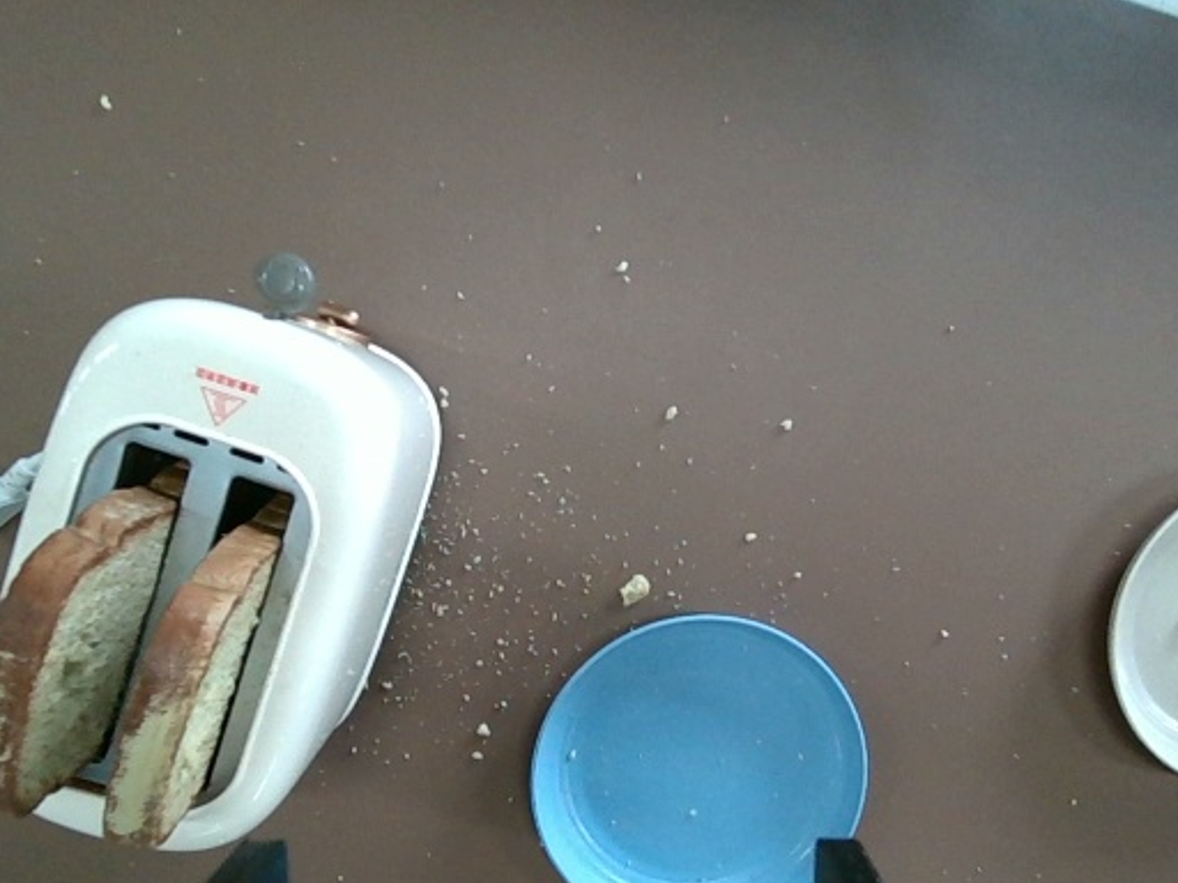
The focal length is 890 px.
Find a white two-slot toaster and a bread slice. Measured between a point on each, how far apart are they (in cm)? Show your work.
White two-slot toaster: at (288, 405), depth ~ 33.8 cm
Bread slice: at (58, 649), depth ~ 28.4 cm
Difference across the image ~ 10.1 cm
Depth difference = 33.8 - 28.4 = 5.4 cm
Straight-line distance = sqrt(difference across the image**2 + depth difference**2) = sqrt(10.1**2 + 5.4**2) = 11.5 cm
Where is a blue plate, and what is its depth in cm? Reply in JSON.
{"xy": [702, 750], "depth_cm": 53.4}
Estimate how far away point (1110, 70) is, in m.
0.505
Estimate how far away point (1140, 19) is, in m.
0.503
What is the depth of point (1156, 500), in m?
0.542
